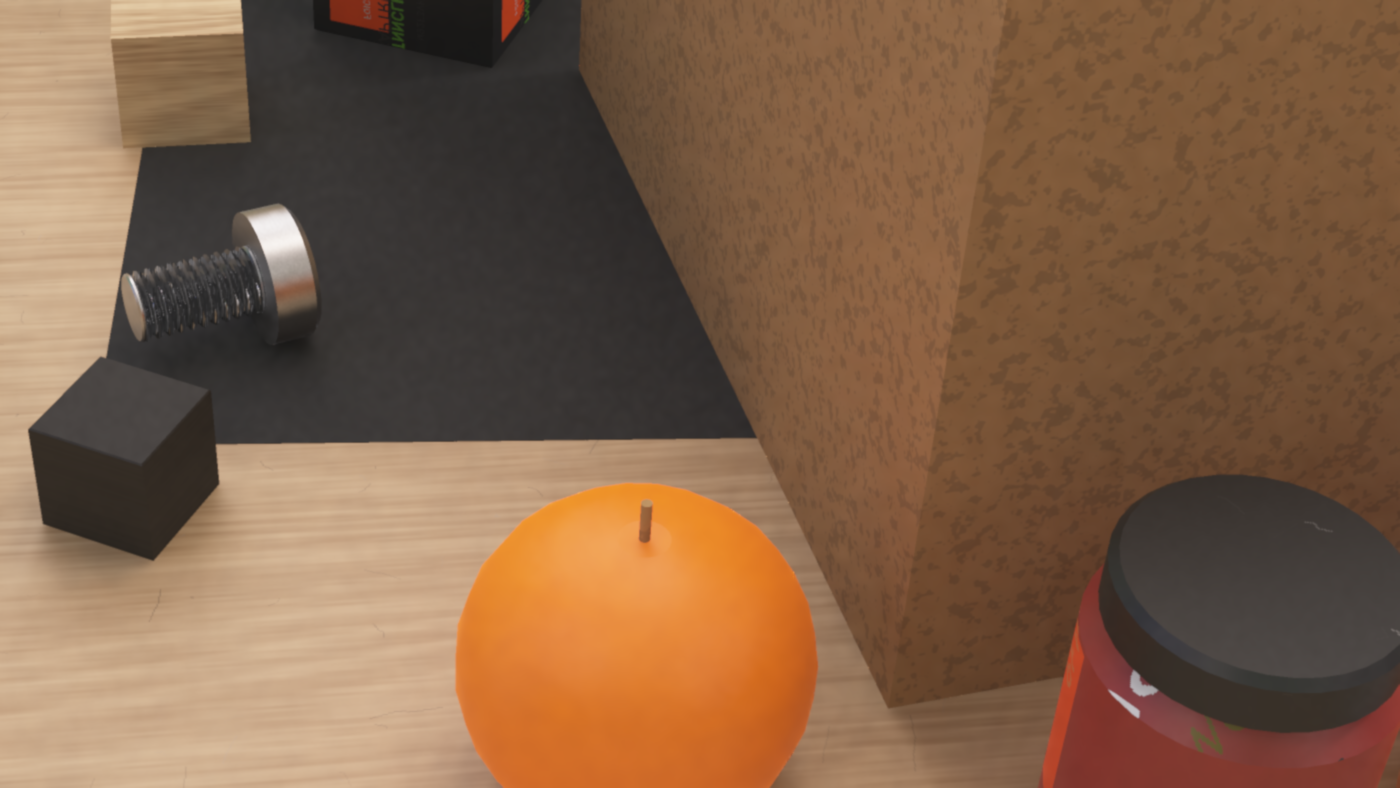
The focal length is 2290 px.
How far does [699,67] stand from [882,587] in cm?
16.9

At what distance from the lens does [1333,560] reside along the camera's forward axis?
0.46 metres

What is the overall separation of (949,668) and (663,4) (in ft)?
0.73

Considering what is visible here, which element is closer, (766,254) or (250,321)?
(766,254)

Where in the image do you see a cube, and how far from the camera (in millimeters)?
[180, 72], 705 millimeters

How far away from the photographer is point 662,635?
1.545ft

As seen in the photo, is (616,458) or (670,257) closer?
(616,458)

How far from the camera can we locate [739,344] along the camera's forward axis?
0.63 metres

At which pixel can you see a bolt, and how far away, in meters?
(234,283), 0.626 meters

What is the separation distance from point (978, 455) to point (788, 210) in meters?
0.10

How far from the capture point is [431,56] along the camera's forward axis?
772 millimetres

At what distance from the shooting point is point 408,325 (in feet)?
2.15

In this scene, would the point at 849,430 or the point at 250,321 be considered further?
the point at 250,321

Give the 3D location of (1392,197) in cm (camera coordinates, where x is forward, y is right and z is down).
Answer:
(49.3, 14.9, -4.2)

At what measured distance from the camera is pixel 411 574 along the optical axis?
22.76 inches

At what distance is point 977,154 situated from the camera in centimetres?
45.4

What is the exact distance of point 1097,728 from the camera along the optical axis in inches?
18.13

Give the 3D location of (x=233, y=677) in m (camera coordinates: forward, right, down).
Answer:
(0.547, -0.112, 0.068)

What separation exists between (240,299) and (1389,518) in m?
0.31
